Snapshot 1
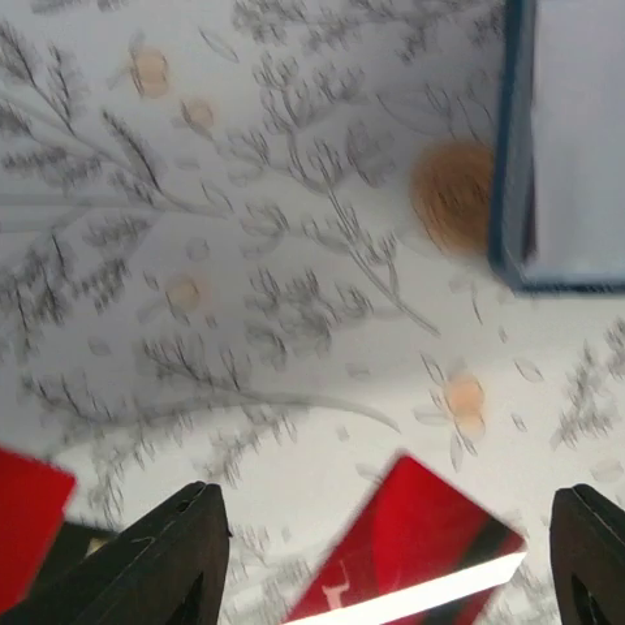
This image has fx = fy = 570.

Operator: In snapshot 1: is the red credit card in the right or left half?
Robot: right
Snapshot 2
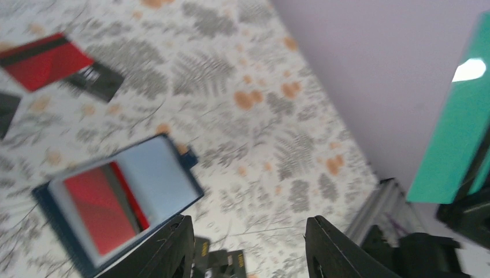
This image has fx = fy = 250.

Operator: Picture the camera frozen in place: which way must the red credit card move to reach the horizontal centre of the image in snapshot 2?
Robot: right
